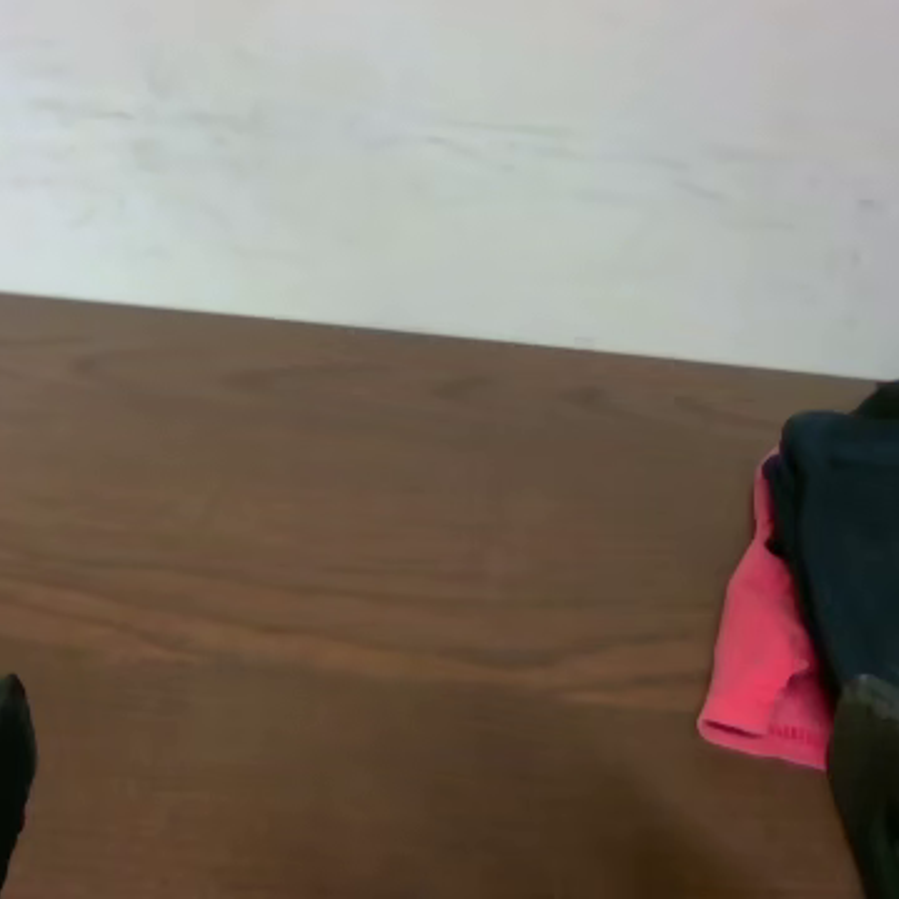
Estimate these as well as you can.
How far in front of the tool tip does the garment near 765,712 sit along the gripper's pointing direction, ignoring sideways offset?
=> Approximately 172 millimetres.
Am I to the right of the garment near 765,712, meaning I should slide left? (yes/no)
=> No
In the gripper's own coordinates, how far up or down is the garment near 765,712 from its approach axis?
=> Down by 153 millimetres.
